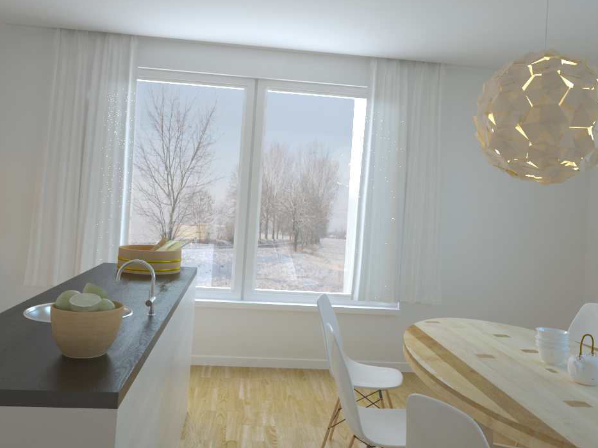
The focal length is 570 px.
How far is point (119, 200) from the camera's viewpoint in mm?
4641

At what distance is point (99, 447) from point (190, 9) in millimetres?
3158

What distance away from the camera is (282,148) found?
4923 millimetres

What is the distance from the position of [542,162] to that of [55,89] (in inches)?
149

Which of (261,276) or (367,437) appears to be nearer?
(367,437)

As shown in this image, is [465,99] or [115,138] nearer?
[115,138]

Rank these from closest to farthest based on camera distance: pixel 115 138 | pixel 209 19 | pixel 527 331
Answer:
pixel 527 331 → pixel 209 19 → pixel 115 138

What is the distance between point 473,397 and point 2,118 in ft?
13.7

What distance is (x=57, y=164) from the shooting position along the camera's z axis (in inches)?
181

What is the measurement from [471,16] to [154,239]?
120 inches

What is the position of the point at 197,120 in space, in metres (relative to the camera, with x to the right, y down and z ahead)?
(-0.87, -0.89, 4.84)

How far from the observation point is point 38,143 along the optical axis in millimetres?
4629

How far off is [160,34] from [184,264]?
75.8 inches

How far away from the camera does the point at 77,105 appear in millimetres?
4587

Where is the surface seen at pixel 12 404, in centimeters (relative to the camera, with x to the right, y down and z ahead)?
(-68, 43, 138)

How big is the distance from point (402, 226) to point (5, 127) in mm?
3390

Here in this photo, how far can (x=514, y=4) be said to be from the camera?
3.33 meters

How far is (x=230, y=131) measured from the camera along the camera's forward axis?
4.87 meters

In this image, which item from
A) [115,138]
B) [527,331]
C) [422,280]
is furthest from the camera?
[422,280]

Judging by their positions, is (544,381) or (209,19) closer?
(544,381)

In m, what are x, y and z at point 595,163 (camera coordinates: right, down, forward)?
(1.33, -0.27, 2.53)

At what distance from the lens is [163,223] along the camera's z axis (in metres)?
4.86

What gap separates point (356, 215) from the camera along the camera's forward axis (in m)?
5.02
